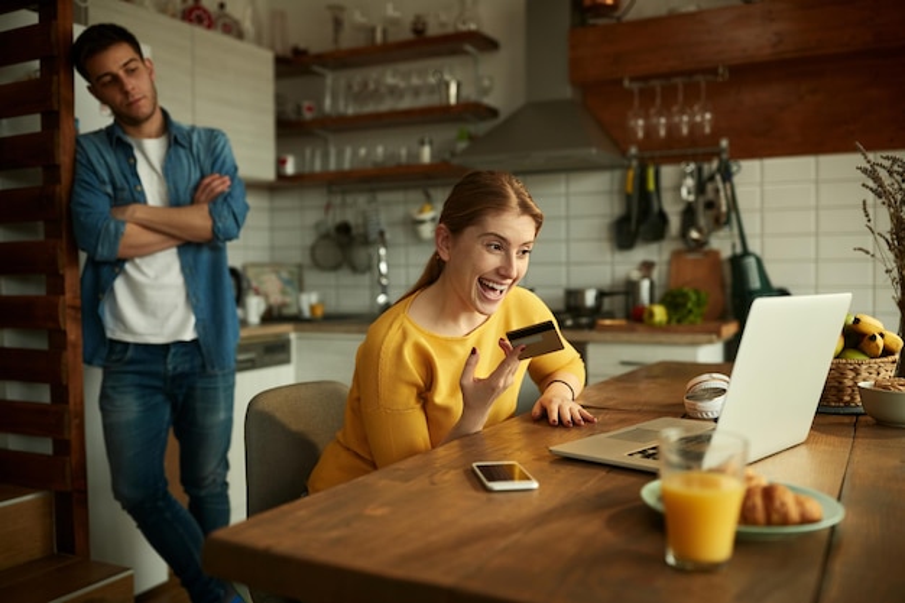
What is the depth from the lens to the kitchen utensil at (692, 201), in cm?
352.1
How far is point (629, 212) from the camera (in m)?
3.630
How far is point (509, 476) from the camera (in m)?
1.024
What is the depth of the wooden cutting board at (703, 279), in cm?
353.7
